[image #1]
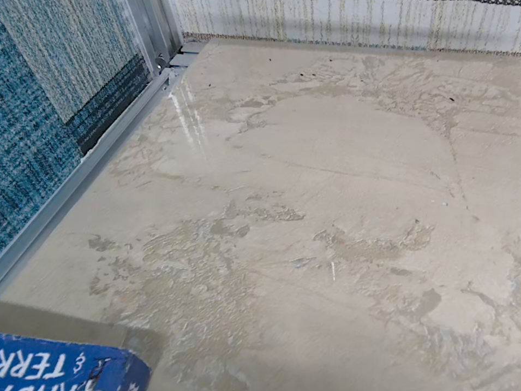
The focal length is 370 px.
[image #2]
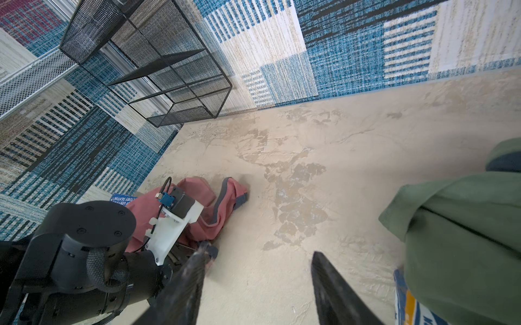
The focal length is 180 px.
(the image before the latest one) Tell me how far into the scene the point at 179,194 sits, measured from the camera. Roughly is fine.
The depth is 27cm.
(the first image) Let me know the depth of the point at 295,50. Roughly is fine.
I'd say 40cm.
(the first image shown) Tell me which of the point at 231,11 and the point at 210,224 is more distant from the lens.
The point at 231,11 sits farther back.
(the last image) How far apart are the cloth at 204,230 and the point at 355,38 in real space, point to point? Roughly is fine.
Around 45cm.
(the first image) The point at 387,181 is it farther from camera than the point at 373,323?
Yes
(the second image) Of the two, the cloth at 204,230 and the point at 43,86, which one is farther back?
The point at 43,86, by depth.
